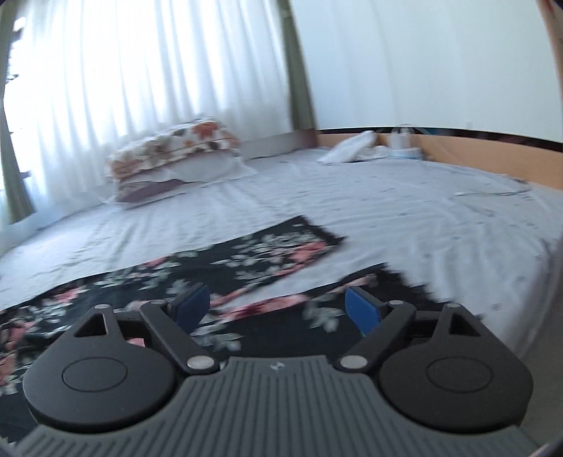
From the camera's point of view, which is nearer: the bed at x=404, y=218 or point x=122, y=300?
It's point x=122, y=300.
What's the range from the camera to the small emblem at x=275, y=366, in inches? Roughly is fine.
Somewhere near 2 inches.
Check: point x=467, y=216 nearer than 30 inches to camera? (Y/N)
Y.
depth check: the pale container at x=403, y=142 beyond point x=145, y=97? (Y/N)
N.
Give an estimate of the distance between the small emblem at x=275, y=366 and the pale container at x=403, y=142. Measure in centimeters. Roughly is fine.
Estimated: 110 centimeters.
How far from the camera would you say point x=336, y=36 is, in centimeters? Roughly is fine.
Point x=336, y=36 sits about 115 centimeters away.
